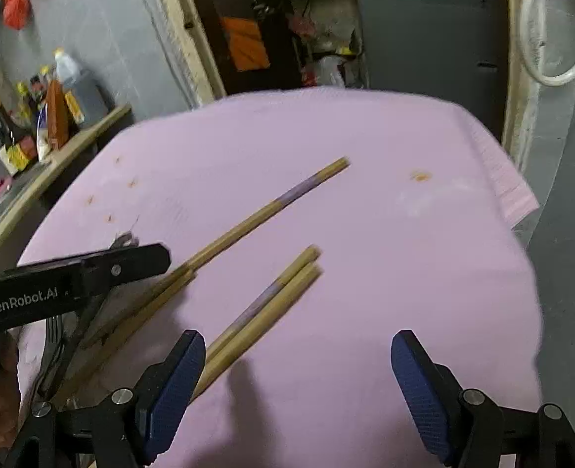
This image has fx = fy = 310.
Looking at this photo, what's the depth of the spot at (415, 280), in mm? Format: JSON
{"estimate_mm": 138}
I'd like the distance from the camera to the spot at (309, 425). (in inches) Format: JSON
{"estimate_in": 4.1}
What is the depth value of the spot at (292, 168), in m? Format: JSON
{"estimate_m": 0.228}
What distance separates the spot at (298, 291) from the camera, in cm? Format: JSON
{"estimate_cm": 15.0}
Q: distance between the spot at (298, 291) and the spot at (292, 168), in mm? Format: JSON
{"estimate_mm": 110}
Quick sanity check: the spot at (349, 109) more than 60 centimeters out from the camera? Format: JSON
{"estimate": false}
